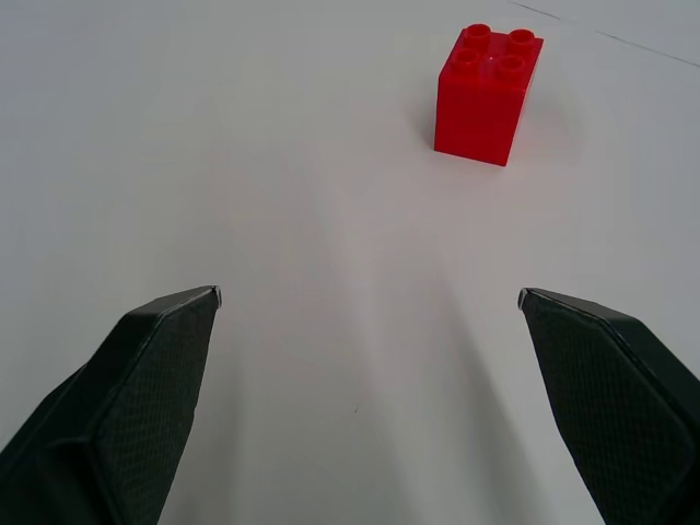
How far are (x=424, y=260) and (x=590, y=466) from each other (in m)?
0.092

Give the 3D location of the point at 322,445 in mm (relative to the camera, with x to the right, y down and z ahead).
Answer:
(-6, 53, 125)

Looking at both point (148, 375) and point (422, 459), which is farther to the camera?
point (422, 459)

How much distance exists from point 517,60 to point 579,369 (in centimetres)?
12.4

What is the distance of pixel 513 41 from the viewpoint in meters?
0.160

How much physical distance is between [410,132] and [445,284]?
8.1cm

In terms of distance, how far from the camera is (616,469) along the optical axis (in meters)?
0.067

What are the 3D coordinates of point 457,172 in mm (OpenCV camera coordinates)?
(48, -38, 182)

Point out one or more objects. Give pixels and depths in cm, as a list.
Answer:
- red cube (487,93): 15.7 cm

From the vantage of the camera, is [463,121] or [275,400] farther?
[463,121]

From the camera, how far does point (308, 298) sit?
0.502 ft

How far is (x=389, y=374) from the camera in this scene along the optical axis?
0.135 m

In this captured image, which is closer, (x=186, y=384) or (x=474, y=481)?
(x=186, y=384)

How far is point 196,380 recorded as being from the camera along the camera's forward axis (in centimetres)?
8.7

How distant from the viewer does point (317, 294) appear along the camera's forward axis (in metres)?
0.154

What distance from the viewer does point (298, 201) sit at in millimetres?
180

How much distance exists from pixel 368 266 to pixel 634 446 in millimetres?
104

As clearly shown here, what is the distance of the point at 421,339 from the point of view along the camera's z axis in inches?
5.53
